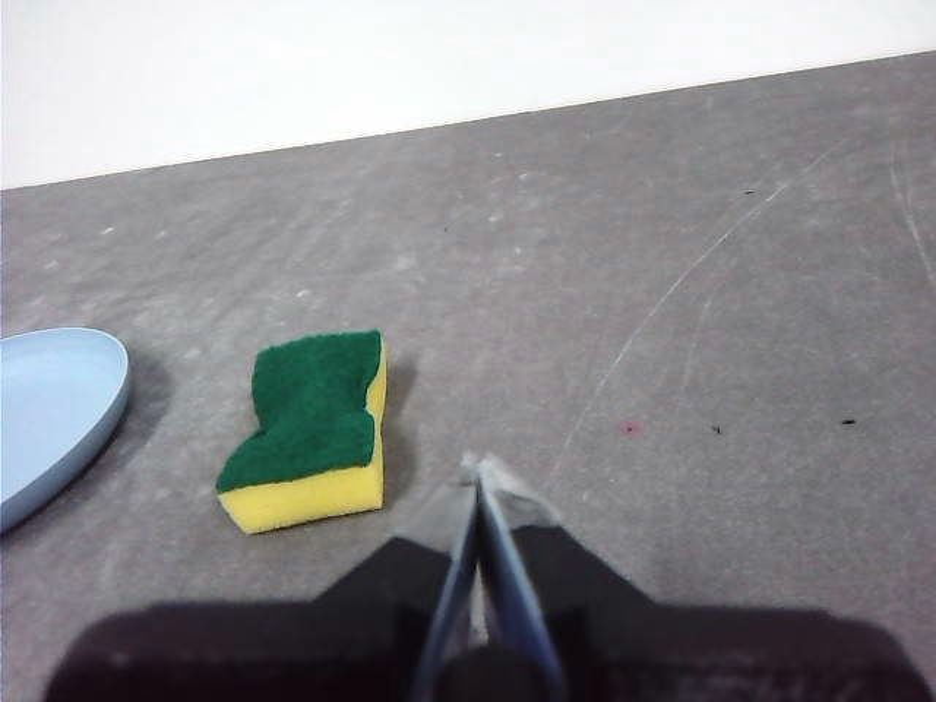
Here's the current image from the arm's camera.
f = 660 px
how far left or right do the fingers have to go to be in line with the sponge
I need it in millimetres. left 70
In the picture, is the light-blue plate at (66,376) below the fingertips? no
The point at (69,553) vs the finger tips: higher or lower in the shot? lower
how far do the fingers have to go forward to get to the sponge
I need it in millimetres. 123
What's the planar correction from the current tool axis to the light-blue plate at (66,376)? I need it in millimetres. left 258 / down 94
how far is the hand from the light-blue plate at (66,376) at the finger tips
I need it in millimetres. 383
